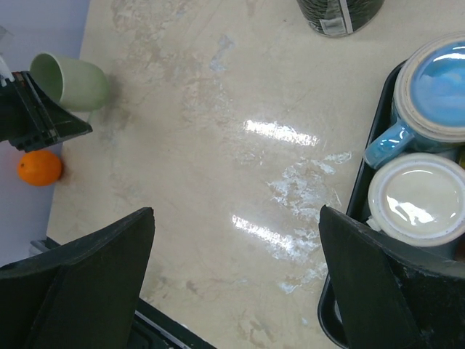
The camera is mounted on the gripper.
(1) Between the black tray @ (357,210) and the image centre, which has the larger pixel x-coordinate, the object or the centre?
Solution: the object
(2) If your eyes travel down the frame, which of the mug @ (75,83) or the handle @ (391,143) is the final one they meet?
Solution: the handle
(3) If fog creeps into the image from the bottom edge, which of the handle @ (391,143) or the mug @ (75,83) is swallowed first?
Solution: the handle
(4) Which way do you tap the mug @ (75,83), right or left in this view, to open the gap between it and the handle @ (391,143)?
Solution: left
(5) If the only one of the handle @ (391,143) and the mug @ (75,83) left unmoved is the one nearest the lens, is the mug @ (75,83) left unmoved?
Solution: no
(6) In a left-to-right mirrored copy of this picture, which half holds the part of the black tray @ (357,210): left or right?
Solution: left
